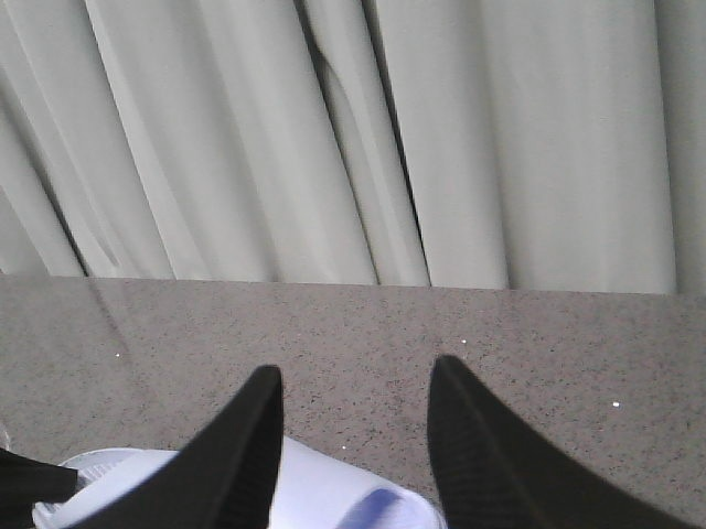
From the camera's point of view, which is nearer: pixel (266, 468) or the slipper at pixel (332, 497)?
It looks like pixel (266, 468) is nearer.
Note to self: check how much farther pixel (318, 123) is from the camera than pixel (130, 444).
by 12.5 cm
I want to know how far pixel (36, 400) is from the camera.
Looks like 63.2 cm.
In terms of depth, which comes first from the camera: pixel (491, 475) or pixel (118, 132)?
Pixel (491, 475), it seems.
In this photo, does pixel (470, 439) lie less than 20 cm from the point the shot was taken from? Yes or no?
Yes.
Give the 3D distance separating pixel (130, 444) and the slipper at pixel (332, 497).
Estimated: 30.6 cm.
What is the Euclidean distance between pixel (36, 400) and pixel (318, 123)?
Around 46.0 cm.
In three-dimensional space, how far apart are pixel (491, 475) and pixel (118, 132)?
Roughly 83.1 cm in a straight line.
